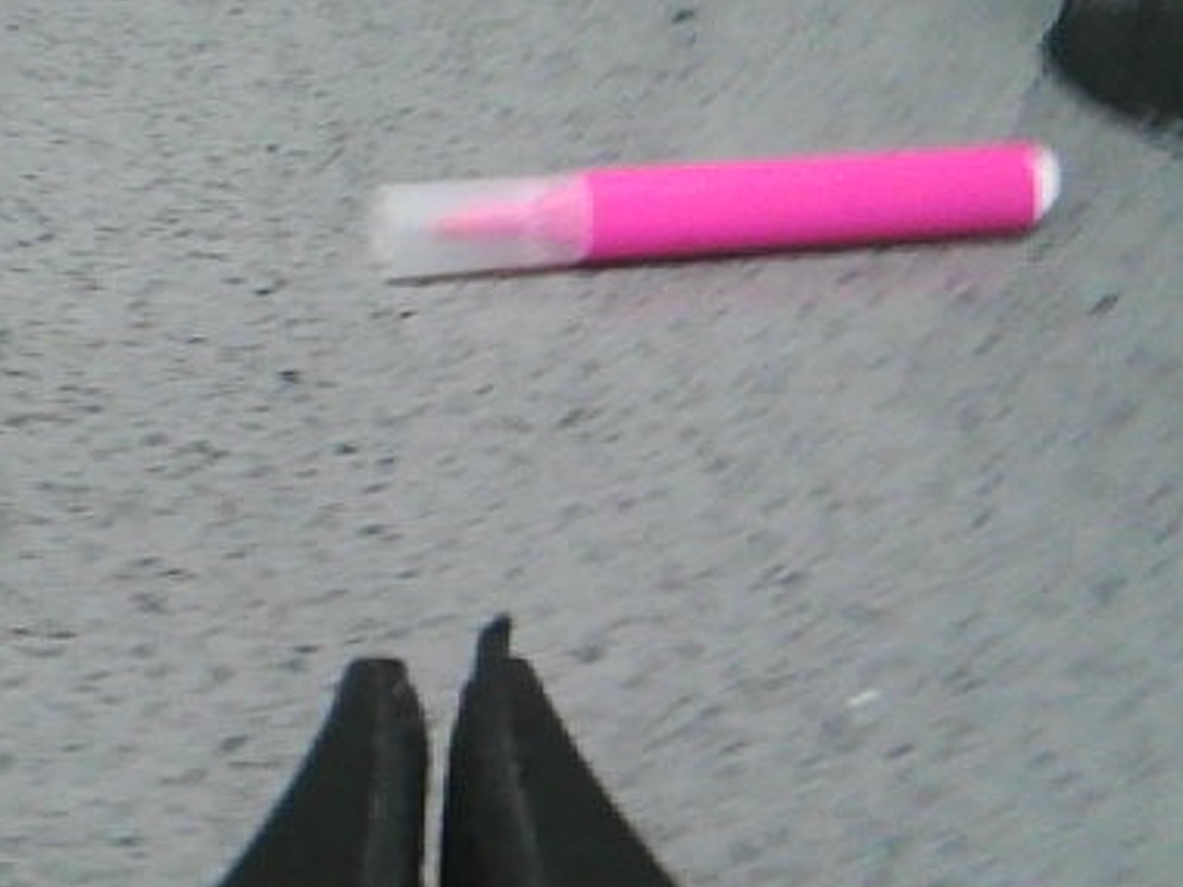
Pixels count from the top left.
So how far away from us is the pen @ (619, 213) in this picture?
The camera is 0.258 meters from the pen @ (619, 213).
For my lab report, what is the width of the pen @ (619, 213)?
Looks like 0.016 meters.
